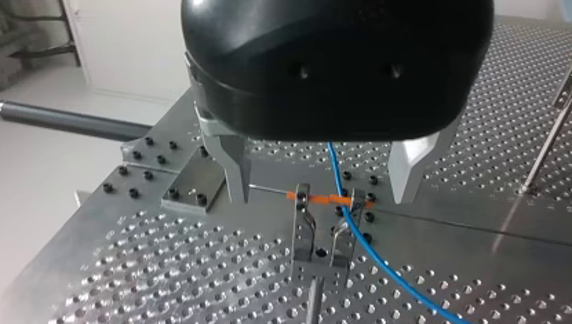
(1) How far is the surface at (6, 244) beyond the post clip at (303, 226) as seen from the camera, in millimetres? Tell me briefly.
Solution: Close to 1118 mm.
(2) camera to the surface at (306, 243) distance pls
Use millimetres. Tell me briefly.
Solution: Approximately 217 mm.
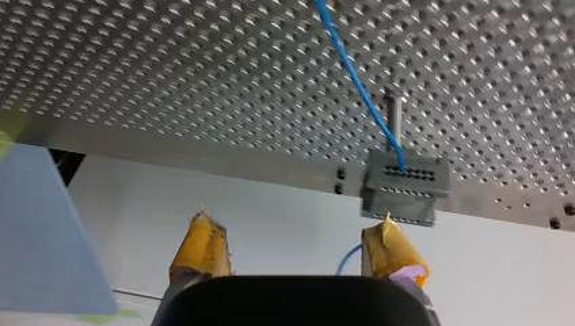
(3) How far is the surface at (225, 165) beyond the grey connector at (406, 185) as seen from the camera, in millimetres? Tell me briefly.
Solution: Close to 246 mm.
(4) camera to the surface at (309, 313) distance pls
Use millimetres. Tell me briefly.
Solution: Approximately 77 mm.
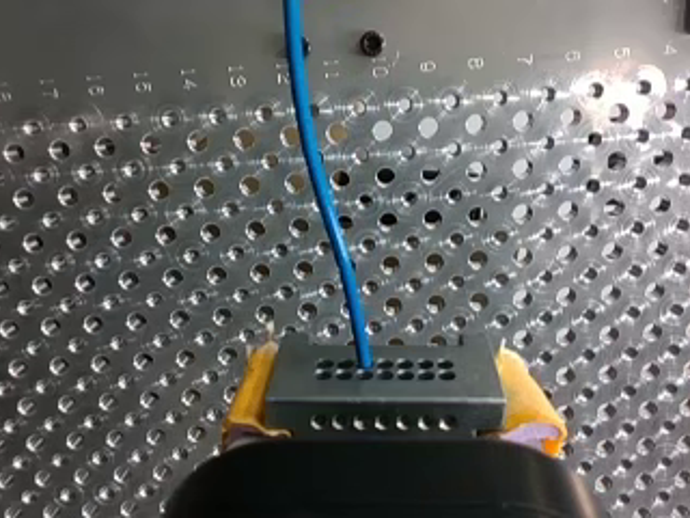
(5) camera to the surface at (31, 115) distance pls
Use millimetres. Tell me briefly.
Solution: Approximately 286 mm.
